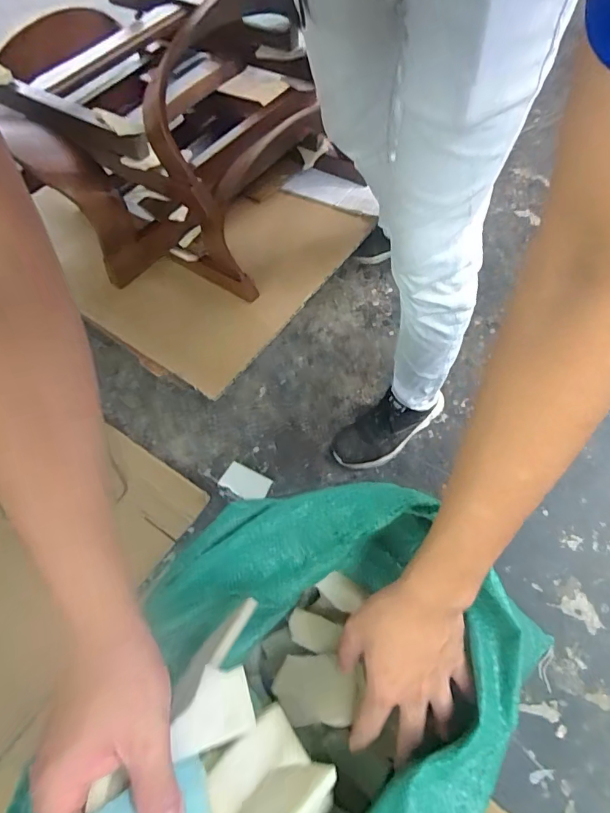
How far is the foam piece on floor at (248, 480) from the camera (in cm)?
99.5
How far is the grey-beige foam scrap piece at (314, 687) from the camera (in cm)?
43.6
